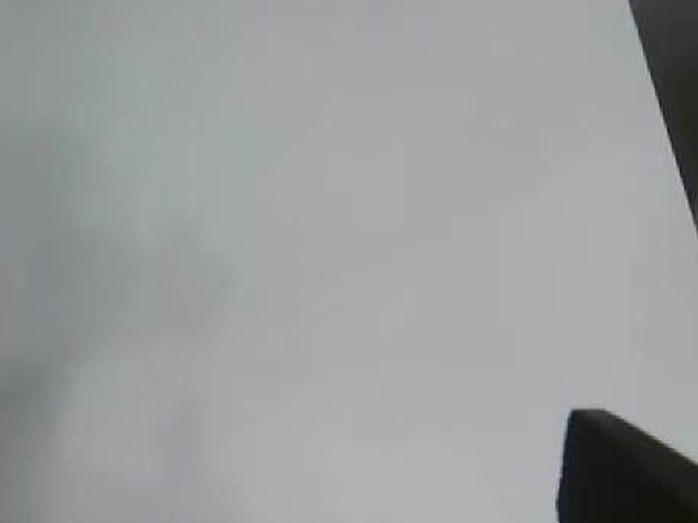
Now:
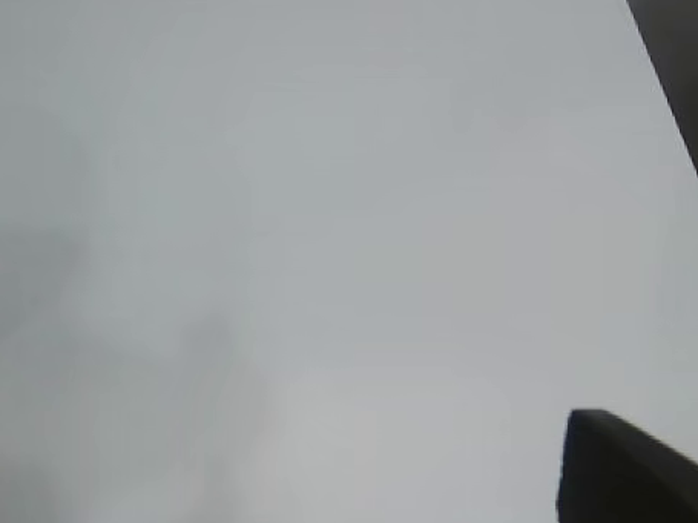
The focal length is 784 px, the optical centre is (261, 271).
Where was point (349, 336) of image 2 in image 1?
[363, 382]
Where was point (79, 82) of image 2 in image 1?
[113, 120]
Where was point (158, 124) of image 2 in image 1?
[188, 166]
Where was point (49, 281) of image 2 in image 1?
[93, 325]
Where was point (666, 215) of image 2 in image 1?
[659, 264]
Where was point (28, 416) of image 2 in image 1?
[79, 456]
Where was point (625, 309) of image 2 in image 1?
[615, 358]
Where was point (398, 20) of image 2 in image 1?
[414, 55]
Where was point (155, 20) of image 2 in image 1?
[183, 53]
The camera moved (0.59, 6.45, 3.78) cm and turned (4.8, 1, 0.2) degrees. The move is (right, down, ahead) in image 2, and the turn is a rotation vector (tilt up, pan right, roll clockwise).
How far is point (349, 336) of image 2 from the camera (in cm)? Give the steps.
In image 1: (363, 382)
Lens distortion: small
With the camera's turn undone = (363, 382) rotated by (-4.8, -1, -0.2) degrees = (351, 449)
Disparity in y = 449 − 336 = 113 px
Pixels from centre = 449 − 271 = 178 px
Depth = (focal length × move down − pixels from centre × move ahead) ÷ disparity = (784 × 6.45 − 178 × 3.78) ÷ 113 = (5056.8 − 672.84) ÷ 113 = 4383.96 ÷ 113 = 38.8 cm
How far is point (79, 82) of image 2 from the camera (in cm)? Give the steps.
In image 1: (113, 120)
Lens distortion: small
With the camera's turn undone = (113, 120) rotated by (-4.8, -1, -0.2) degrees = (100, 187)
Disparity in y = 187 − 82 = 105 px
Pixels from centre = 187 − 271 = -84 px
Depth = (focal length × move down − pixels from centre × move ahead) ÷ disparity = (784 × 6.45 − (-84) × 3.78) ÷ 105 = (5056.8 − (-317.52)) ÷ 105 = 5374.32 ÷ 105 = 51.2 cm
